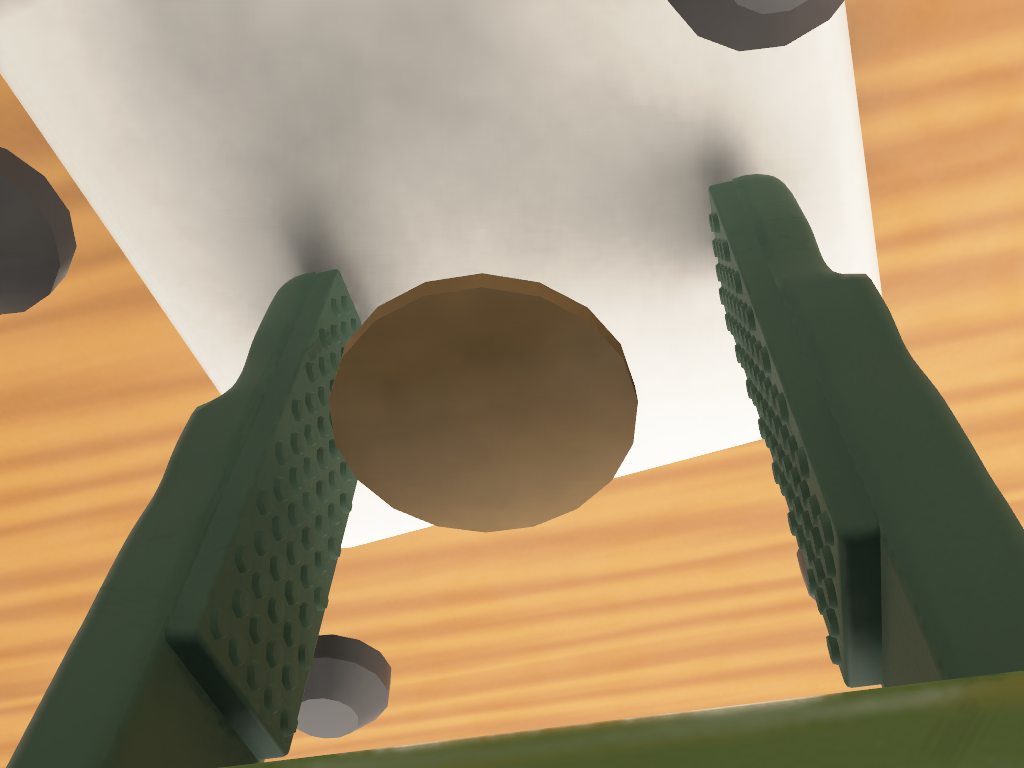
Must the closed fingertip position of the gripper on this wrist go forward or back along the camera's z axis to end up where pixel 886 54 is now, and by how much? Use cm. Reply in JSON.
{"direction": "forward", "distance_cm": 6.7}

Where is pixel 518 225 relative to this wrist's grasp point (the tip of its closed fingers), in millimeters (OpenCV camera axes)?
(-3, -5, -5)

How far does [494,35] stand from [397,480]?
2.52 inches

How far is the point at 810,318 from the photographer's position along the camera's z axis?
0.305 feet

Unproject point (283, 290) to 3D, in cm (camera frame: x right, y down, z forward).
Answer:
(-3.5, -1.4, 13.4)

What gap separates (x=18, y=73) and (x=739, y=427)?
0.13 metres

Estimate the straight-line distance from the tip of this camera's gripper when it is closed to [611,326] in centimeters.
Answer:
1.8

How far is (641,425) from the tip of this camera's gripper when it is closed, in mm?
39

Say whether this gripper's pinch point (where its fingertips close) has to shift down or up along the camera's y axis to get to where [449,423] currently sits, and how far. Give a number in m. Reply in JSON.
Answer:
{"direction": "down", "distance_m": 0.025}

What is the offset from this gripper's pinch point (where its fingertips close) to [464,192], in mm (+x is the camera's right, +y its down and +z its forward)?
(-11, -10, -9)

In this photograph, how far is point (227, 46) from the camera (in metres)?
0.12

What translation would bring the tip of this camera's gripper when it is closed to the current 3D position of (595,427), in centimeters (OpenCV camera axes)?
(0.6, 2.5, -4.4)

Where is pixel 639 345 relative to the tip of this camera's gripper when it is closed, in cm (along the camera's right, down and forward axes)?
(1.9, 1.3, 0.8)

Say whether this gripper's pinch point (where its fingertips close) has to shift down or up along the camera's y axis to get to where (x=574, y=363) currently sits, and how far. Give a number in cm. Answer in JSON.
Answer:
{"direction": "down", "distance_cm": 1.8}

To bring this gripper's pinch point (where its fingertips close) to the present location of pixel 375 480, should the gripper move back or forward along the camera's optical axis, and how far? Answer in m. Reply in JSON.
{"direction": "back", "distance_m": 0.038}

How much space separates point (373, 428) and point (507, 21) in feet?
0.20

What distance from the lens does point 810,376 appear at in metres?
0.09

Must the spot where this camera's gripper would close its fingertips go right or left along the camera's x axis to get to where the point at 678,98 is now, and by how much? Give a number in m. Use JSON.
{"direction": "right", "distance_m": 0.021}

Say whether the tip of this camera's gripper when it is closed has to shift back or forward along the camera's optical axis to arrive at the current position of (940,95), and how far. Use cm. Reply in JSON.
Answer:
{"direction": "forward", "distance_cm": 7.2}

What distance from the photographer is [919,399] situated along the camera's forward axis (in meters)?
0.08
